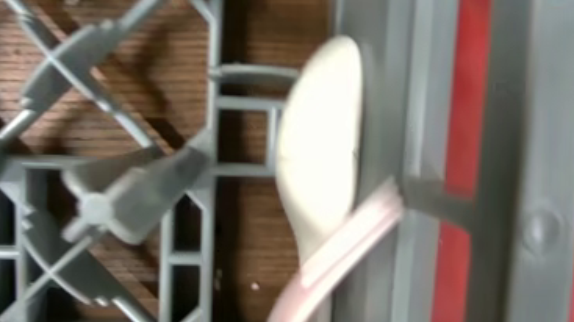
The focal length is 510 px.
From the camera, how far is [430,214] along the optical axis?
0.291 ft

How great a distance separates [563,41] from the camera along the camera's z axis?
6.3cm

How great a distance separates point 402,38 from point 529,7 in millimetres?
40

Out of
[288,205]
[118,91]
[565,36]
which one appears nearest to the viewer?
[565,36]

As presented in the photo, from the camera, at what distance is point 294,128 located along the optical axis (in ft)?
0.403

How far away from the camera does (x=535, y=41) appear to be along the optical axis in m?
0.063

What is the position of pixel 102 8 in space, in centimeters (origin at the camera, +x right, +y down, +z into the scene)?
(-5.5, -4.6, 15.3)

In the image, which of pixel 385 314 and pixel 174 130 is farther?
pixel 174 130

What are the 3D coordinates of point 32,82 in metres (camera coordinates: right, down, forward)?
(-0.061, -0.019, 0.121)

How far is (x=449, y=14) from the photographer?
0.334 ft

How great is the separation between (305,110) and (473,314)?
65 mm

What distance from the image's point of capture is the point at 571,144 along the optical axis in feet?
0.207

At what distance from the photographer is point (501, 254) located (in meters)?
0.065

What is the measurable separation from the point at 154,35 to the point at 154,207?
0.092 m

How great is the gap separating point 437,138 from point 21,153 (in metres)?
0.109

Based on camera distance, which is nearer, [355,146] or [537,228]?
[537,228]

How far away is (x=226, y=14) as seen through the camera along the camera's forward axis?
0.156m

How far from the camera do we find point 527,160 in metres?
0.063

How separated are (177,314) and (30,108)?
0.069 meters

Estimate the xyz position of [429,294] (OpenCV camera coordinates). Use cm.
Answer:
(3.0, 2.8, 10.5)

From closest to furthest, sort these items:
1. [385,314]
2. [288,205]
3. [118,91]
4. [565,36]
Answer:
[565,36], [385,314], [288,205], [118,91]

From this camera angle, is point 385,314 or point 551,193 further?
point 385,314
